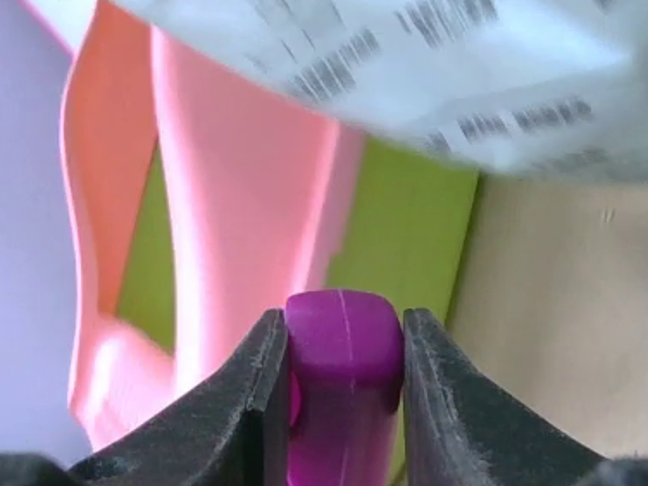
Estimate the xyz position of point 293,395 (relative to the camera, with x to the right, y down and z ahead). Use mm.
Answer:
(-5, 26, 130)

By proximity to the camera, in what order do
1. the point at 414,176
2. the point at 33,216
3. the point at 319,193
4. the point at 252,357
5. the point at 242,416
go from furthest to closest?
the point at 33,216
the point at 414,176
the point at 319,193
the point at 252,357
the point at 242,416

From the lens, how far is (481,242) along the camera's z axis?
0.296 m

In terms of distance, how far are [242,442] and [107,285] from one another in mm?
405

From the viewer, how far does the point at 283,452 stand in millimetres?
118

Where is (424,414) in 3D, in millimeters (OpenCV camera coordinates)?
(13, 23, 99)

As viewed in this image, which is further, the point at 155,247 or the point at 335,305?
the point at 155,247

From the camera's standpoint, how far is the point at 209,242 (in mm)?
248

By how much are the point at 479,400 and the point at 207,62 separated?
180 millimetres

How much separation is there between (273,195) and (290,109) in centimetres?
2.9

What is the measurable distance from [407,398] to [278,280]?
0.126 metres

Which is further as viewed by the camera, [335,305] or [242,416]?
[335,305]

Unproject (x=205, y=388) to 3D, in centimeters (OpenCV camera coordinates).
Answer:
(-1.6, 2.0, 10.3)

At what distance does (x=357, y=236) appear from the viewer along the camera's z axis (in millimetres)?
264

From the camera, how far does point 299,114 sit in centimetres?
25.1

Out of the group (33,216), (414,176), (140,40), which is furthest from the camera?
(33,216)

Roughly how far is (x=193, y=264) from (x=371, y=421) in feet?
0.421

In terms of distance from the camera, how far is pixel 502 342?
273 millimetres

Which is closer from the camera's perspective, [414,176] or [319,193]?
[319,193]

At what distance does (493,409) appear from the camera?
0.304 ft

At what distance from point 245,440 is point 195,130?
0.174m

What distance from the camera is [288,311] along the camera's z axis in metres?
0.138

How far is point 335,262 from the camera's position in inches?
10.12
